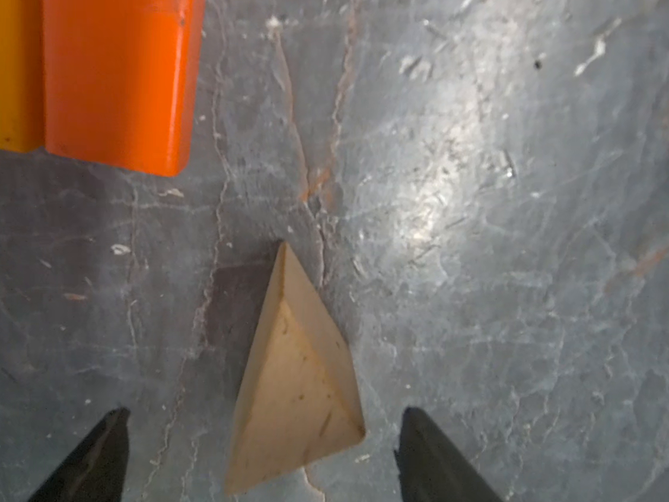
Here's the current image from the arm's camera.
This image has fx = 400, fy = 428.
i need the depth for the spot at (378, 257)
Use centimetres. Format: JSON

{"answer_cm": 11.3}

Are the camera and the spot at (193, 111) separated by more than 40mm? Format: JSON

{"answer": true}

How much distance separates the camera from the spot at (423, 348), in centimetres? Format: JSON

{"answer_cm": 12.7}

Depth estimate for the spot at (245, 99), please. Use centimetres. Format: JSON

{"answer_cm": 9.0}

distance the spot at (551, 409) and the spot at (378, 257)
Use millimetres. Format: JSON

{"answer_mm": 76}

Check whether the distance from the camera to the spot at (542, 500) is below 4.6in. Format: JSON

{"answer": false}

